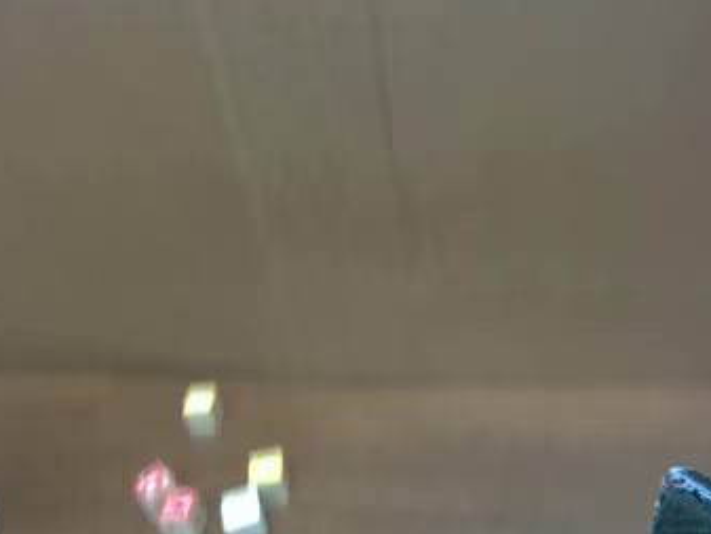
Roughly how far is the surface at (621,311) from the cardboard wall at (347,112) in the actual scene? Approx. 29.4 centimetres.
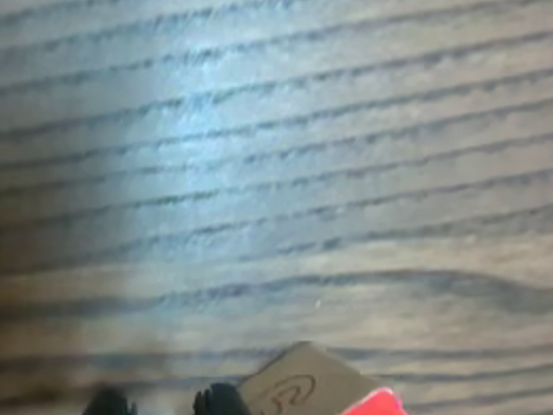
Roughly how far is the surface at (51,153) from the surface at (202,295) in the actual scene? Approx. 3.7 centimetres.
